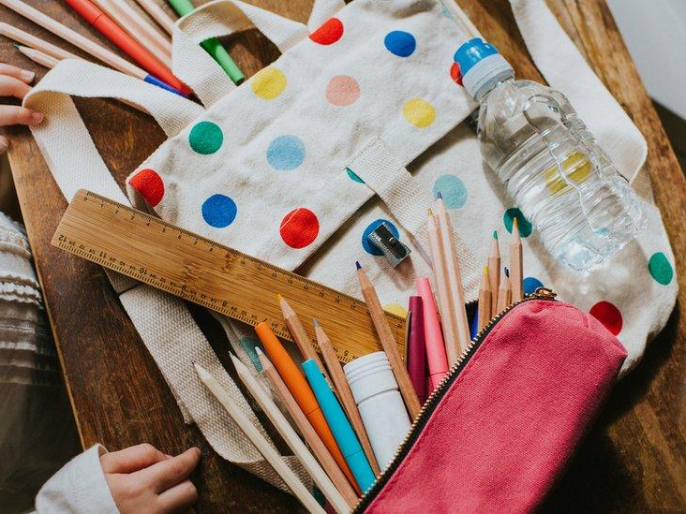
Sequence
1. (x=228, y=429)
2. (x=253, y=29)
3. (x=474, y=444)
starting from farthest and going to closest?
(x=253, y=29) → (x=228, y=429) → (x=474, y=444)

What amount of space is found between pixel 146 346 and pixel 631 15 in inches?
29.0

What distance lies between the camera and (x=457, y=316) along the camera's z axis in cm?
46

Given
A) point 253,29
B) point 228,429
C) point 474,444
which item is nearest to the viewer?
point 474,444

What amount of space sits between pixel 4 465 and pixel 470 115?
0.55 m

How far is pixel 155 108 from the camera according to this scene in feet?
1.59

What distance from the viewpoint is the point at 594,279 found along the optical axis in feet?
1.59

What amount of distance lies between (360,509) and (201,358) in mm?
181

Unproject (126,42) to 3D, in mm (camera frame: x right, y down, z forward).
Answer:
(-199, -198, 520)

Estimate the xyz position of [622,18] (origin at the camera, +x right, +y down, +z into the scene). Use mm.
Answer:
(379, -323, 748)

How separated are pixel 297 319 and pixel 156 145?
0.22m

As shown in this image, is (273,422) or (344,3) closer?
(273,422)

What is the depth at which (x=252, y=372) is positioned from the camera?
1.54 ft

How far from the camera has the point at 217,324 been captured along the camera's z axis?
0.49 m

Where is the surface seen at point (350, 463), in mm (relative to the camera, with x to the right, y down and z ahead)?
(6, 161, 434)

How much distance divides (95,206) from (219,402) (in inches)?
7.3

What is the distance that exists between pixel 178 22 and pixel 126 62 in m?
0.06

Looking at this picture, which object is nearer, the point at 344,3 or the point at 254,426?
the point at 254,426

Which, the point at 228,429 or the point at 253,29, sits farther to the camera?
the point at 253,29

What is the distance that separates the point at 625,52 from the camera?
0.57m

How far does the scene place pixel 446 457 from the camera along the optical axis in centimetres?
39

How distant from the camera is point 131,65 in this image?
515 mm

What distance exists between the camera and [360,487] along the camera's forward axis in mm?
431
